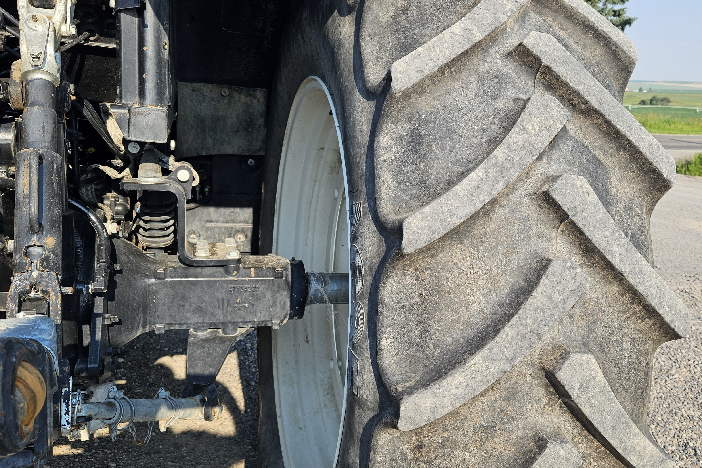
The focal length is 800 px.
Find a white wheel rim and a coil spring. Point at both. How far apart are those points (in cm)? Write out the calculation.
White wheel rim: at (321, 327), depth ≈ 210.6 cm
Coil spring: at (156, 219), depth ≈ 201.3 cm
Gap in the image plane ≈ 49.7 cm
Depth gap = 210.6 - 201.3 = 9.3 cm
Total distance = √(gap in the image plane² + depth gap²) = √(49.7² + 9.3²) = 50.6 cm
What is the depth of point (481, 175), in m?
1.245
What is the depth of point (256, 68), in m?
2.055
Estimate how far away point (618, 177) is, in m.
1.333
